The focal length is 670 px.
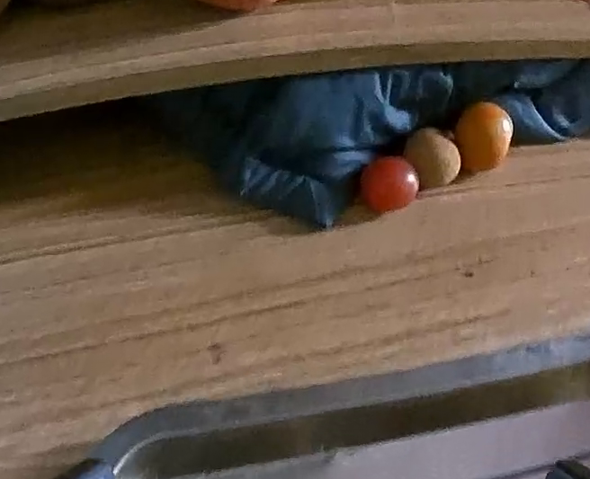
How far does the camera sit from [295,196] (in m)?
0.286

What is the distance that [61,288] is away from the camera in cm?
26.4

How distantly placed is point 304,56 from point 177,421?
149 millimetres

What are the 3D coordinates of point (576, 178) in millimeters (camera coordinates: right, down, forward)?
(141, -33, 314)

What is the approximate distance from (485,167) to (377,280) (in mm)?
82

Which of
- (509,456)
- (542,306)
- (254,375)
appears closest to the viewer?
(509,456)

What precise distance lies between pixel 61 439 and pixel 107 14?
0.177 meters

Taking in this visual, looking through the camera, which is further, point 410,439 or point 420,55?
point 420,55

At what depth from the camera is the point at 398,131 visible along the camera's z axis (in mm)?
298

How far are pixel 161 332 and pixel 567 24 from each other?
9.06 inches

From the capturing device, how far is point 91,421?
22.8cm

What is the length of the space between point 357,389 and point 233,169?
0.115m

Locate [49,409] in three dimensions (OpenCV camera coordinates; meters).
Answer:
(-0.092, 0.061, 0.230)

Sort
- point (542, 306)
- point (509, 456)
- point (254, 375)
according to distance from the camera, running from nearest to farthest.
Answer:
point (509, 456), point (254, 375), point (542, 306)

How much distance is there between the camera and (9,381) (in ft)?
0.775

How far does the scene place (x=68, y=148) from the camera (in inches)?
12.37

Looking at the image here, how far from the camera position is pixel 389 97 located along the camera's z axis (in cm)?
28.7

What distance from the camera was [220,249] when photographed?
0.916 ft

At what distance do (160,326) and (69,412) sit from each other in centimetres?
4.9

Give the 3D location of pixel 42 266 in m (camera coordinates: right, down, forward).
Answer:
(-0.108, 0.010, 0.271)

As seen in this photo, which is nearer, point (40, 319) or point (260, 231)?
point (40, 319)

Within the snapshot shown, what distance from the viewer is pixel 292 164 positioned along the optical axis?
11.26 inches

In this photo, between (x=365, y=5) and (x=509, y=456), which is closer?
(x=509, y=456)
